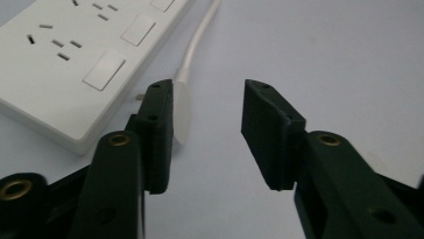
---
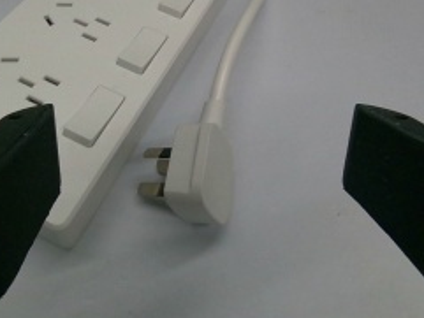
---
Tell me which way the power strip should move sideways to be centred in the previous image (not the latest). right
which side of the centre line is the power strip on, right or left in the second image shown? left
